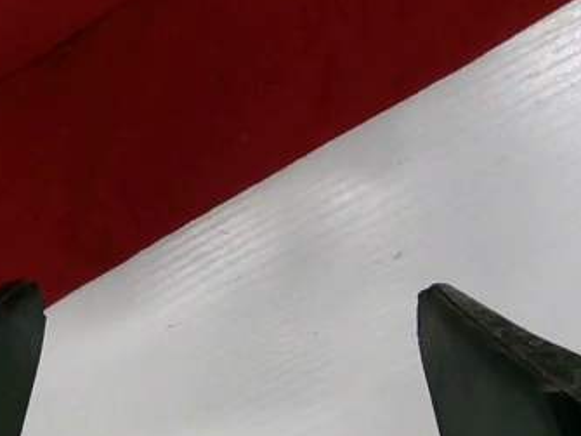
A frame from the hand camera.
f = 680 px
1. Forward gap along the approach axis between gripper tips and the red cloth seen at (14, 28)?
(a) 0.073 meters
(b) 0.048 meters
(c) 0.110 meters
a
2. am I lined up on the red cloth to within 0.03 meters
(a) No
(b) Yes
a
